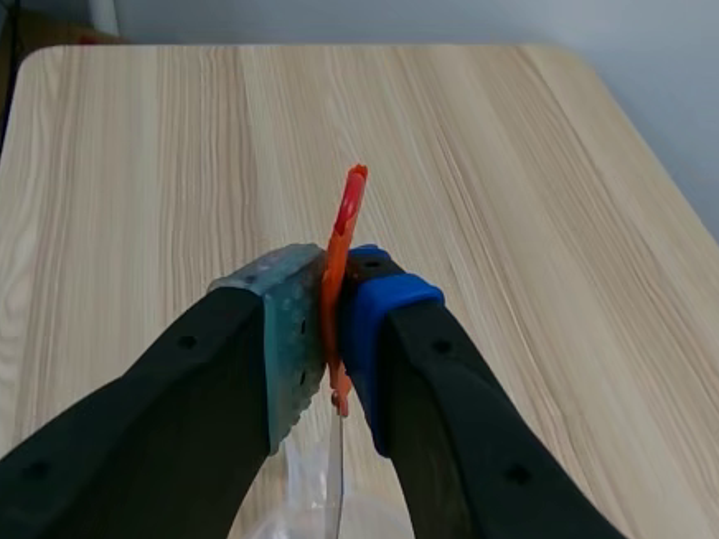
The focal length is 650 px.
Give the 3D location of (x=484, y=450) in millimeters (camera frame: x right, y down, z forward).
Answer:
(13, 19, 69)

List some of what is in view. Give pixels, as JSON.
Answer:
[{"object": "clip", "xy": [347, 233]}]

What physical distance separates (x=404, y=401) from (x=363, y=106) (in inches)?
22.06

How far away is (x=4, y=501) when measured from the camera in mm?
61

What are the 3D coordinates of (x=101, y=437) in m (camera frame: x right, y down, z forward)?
(-0.027, 0.018, 0.070)

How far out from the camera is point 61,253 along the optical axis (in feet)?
1.573

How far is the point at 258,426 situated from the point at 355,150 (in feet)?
1.625

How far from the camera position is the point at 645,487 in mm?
410

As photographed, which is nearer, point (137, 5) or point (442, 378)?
point (442, 378)

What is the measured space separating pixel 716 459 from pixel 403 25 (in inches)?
23.34

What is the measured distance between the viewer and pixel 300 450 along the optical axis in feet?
1.319

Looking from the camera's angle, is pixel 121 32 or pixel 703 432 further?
pixel 121 32

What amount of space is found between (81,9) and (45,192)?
556 mm

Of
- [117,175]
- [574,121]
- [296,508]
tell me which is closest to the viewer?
[296,508]

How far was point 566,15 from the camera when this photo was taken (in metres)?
0.708

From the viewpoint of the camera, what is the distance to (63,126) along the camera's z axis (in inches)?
22.15

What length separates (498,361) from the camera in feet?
1.505

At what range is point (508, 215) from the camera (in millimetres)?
552
